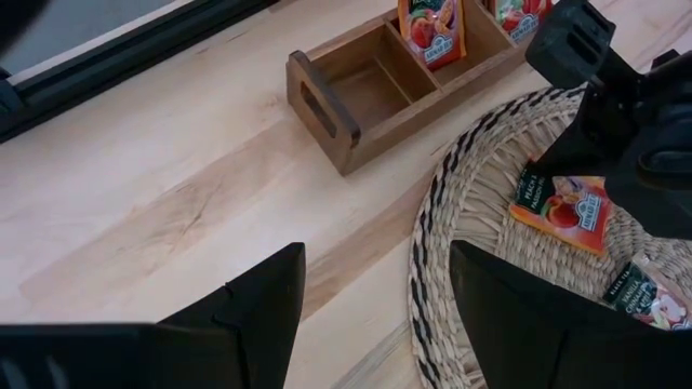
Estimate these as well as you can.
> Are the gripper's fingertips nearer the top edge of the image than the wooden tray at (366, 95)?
nope
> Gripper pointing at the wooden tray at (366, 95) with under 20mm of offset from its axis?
nope
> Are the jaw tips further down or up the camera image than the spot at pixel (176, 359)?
up
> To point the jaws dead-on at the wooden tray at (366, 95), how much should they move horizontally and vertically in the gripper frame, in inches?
0.1 right; 1.4 up
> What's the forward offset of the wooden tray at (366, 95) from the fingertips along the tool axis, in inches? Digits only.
7.6
